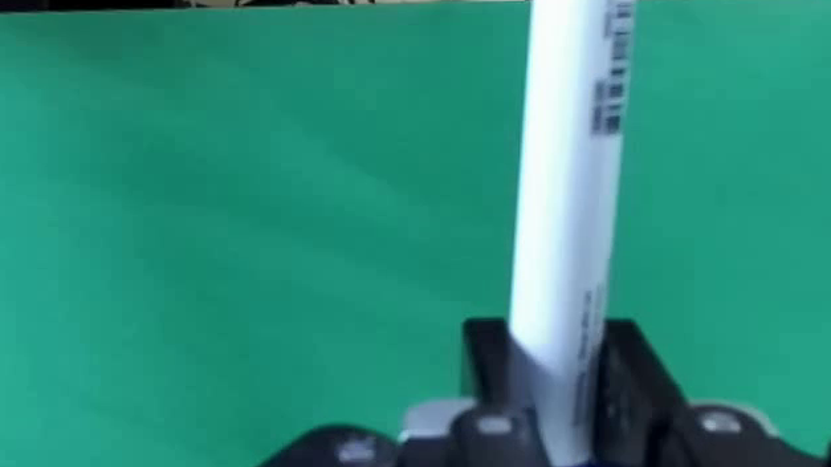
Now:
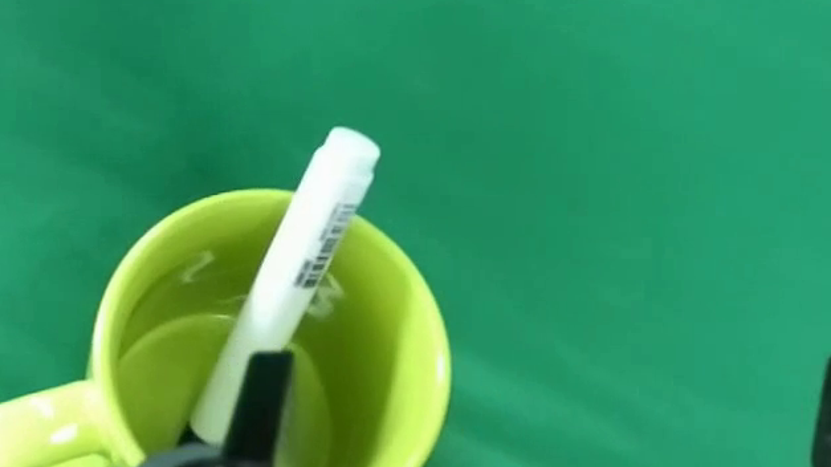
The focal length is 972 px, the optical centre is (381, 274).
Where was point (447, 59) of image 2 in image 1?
hidden
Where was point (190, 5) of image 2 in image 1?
[318, 381]
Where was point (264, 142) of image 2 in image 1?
out of view
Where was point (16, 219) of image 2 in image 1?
out of view
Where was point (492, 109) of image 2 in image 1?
hidden
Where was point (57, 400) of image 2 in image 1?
out of view
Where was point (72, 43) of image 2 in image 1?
[214, 432]
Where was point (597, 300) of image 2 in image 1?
out of view
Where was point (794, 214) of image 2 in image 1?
out of view
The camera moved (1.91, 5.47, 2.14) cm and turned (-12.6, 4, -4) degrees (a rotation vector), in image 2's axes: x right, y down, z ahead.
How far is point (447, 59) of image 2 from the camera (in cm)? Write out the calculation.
In image 1: hidden, so can't triangulate
Depth by eye ≈ 39.2 cm
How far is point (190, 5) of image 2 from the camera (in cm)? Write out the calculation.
In image 1: (318, 381)
Lens distortion: small
With the camera's turn undone = (318, 381) rotated by (12.6, -4, 4) degrees = (249, 159)
Disparity in y = 159 − 5 = 154 px
Pixels from centre = 159 − 274 = -115 px
Depth = (focal length × move down − pixels from centre × move ahead) ÷ disparity = (972 × 5.47 − (-115) × 2.14) ÷ 154 = (5316.84 − (-246.1)) ÷ 154 = 5562.94 ÷ 154 = 36.1 cm
